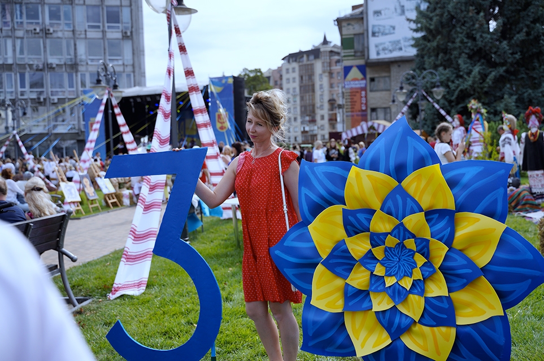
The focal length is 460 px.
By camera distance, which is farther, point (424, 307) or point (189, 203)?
point (189, 203)

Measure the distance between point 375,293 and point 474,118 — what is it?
501 inches

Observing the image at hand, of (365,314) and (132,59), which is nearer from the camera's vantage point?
(365,314)

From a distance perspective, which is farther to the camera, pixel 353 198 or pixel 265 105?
pixel 265 105

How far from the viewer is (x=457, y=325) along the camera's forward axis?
5.57 ft

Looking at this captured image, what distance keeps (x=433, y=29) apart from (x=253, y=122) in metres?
26.1

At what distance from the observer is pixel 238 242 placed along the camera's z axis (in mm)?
7133

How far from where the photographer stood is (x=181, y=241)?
7.77 feet

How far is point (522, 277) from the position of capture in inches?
64.3

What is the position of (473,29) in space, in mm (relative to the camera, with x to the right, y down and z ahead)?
(10518, -7903, 24156)

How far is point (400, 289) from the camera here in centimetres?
179

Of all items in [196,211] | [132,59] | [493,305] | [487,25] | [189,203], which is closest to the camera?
[493,305]

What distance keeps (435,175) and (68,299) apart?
457 cm

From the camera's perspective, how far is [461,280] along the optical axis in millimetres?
1701

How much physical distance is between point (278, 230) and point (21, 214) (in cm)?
385

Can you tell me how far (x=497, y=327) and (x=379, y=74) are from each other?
4017 centimetres

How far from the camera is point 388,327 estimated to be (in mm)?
1774

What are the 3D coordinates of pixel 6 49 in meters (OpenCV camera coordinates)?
(-25.40, -12.51, 44.19)

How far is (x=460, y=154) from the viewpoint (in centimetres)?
643

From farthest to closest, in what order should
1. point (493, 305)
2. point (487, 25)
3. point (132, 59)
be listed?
point (132, 59) → point (487, 25) → point (493, 305)

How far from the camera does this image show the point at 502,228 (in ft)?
5.45

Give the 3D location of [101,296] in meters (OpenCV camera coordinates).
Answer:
(-1.91, 1.30, 5.17)

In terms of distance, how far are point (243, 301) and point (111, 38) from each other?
151ft
